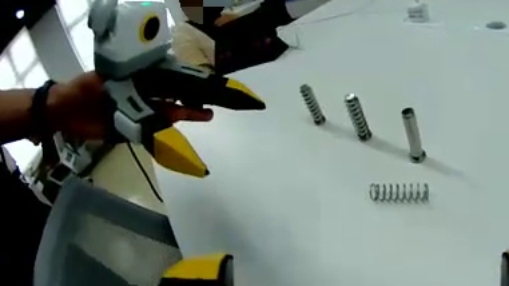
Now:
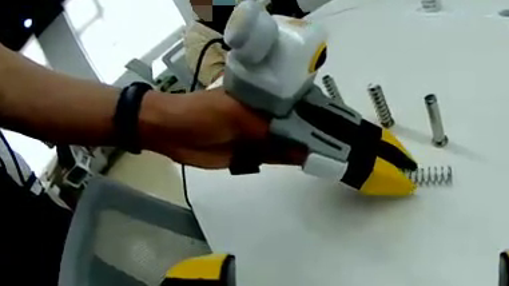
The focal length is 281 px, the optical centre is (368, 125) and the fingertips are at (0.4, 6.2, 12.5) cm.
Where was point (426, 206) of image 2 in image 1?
[401, 223]
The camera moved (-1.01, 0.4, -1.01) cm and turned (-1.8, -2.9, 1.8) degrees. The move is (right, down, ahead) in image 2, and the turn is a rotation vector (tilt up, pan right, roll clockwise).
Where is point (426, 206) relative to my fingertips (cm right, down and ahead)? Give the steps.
In image 1: (401, 223)
Lens distortion: small
With the camera's turn undone = (401, 223) rotated by (1.8, 2.9, -1.8) degrees = (418, 213)
Disparity in x = 418 - 426 = -8 px, too small to triangulate
Estimated depth ≈ 23.3 cm
Right of the camera ≈ 5.1 cm
Down from the camera ≈ 7.1 cm
From the fingertips = (right, down, depth) - fingertips = (5.1, 7.1, 23.3) - (0.4, 6.2, 12.5) = (4.7, 0.9, 10.8) cm
Would closing now pinch that exact spot? no
